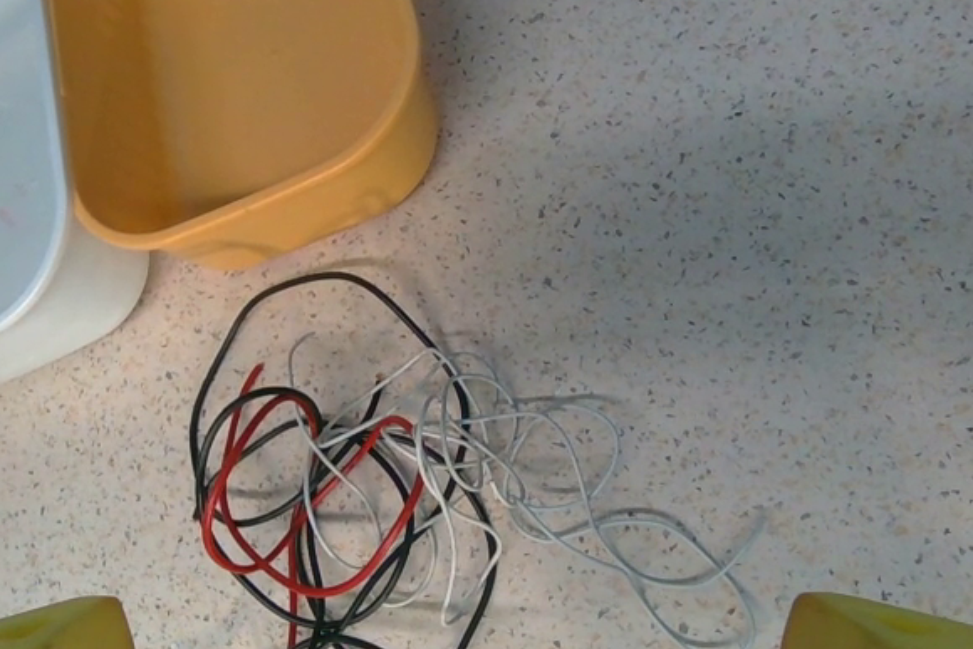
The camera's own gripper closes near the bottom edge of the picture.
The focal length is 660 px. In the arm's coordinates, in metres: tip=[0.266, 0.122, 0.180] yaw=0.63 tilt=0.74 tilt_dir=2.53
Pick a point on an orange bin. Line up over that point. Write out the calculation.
Orange bin: pixel (250, 116)
Where the gripper would land: (578, 573)
Gap right in the image ~ -0.152 m
Gap up in the image ~ 0.224 m
Image right, in the arm's axes = (cos(yaw), sin(yaw)) = (cos(0.63), sin(0.63)) = (0.808, 0.589)
Image up, in the arm's axes = (-sin(yaw), cos(yaw)) = (-0.589, 0.808)
Move = gap right * image right + gap up * image up = -0.152 * (0.808, 0.589) + 0.224 * (-0.589, 0.808) = (-0.255, 0.091) m
Goal = tip + move = (0.266, 0.122) + (-0.255, 0.091) = (0.011, 0.213) m
Distance to move = sqrt((-0.255)**2 + 0.091**2) = 0.271 m
Lined up already (within 0.02 m)? 0.271 >= 0.02, so no
